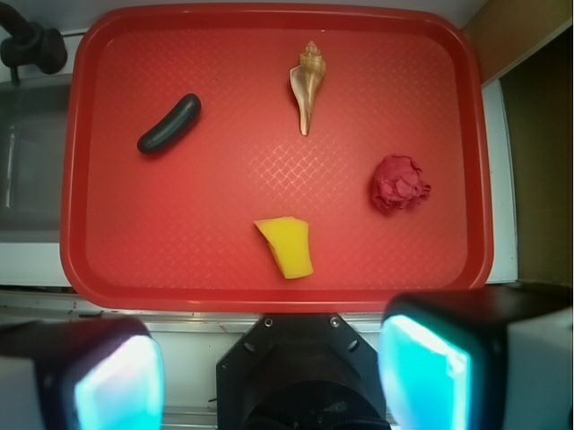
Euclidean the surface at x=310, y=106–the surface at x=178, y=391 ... 30.4cm
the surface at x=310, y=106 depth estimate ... 29.1cm
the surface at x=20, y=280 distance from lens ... 27.6cm
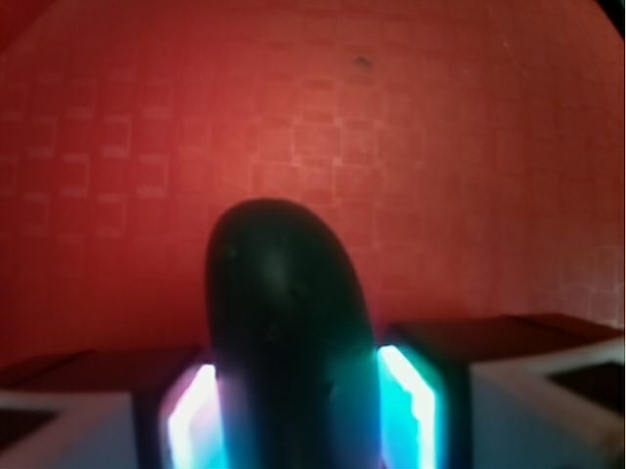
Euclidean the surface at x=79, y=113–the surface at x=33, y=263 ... 3.8cm
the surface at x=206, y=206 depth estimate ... 7.5cm
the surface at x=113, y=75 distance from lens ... 7.5cm
